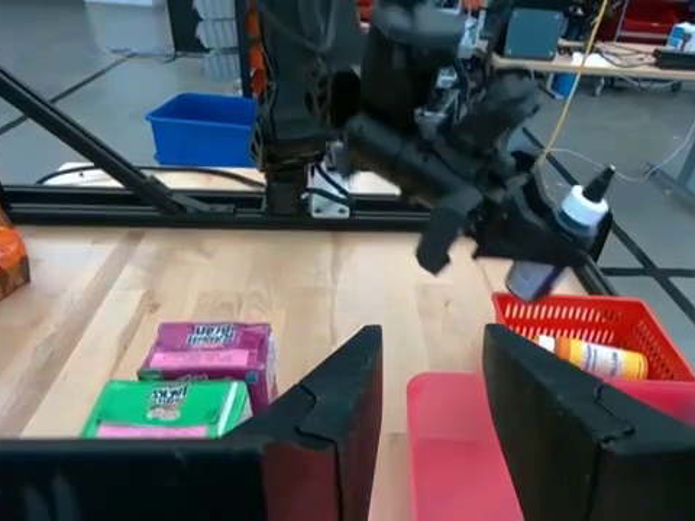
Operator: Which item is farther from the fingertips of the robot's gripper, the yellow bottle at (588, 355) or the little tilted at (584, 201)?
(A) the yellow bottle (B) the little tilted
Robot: (A)
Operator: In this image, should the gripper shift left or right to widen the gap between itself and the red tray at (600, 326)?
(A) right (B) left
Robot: (B)
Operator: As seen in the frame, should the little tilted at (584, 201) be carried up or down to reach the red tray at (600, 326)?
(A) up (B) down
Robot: (B)
